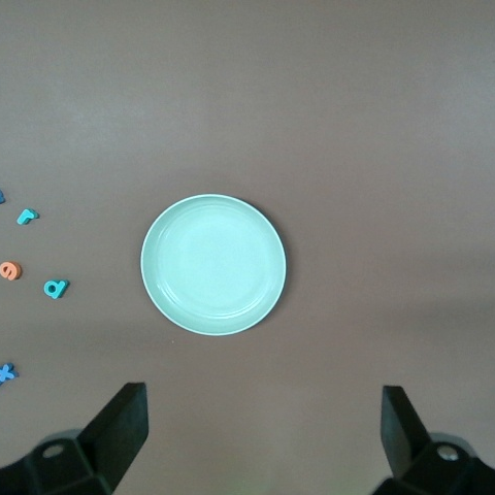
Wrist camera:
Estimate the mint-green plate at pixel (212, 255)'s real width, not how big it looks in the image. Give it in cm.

About 19.7 centimetres.

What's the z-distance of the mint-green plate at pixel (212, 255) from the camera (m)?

About 0.563 metres.

